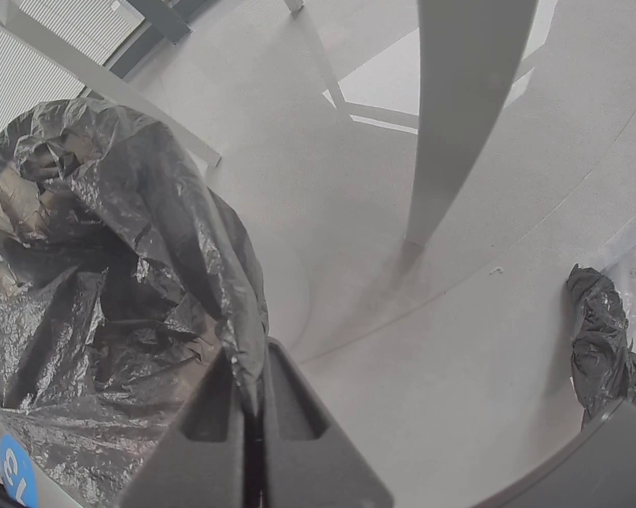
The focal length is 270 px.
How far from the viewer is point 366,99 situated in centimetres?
33.8

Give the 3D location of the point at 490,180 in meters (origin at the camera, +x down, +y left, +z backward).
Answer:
(-0.074, -0.203, -0.285)

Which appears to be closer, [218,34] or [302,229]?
[302,229]

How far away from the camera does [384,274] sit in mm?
313

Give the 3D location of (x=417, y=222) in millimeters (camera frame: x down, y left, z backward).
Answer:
(-23, -79, -213)

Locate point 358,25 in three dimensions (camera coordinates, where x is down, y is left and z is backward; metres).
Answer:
(-0.373, -0.091, -0.354)

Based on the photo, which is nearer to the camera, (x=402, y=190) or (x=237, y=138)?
(x=402, y=190)

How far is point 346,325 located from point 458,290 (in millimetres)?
128

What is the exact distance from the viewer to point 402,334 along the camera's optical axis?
0.298 metres

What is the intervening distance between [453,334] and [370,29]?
447 mm

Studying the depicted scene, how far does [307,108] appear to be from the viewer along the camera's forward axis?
365 mm

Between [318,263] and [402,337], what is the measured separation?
0.422ft

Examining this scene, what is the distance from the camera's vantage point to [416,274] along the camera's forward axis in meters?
0.302

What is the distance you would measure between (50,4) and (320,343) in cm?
104.0

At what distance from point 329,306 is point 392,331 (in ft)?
0.255

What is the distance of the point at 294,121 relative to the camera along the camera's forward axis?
0.368m

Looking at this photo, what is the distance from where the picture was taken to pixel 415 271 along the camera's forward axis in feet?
0.993

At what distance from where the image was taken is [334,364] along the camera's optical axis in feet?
1.035

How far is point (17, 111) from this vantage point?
43.8 centimetres

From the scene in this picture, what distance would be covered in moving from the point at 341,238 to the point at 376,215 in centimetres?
5.0

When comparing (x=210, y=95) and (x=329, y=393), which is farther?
(x=210, y=95)
